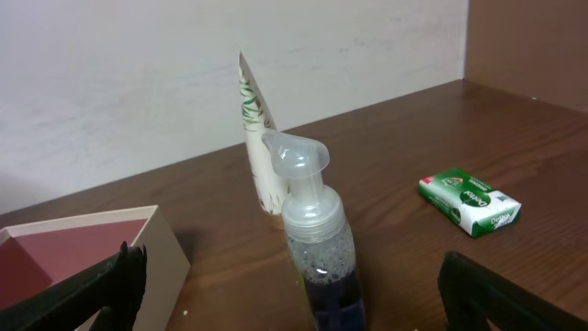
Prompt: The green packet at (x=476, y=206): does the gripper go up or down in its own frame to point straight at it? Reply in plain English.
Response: Move the gripper down.

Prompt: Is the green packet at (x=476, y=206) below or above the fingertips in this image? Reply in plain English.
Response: In the image, the green packet at (x=476, y=206) is above the fingertips.

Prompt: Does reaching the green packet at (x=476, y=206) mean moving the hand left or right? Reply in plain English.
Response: right

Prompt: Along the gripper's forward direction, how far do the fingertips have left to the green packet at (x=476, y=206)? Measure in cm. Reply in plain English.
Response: Roughly 18.4 cm.

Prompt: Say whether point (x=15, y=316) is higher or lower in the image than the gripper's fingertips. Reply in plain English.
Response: Point (x=15, y=316) is lower in the image.

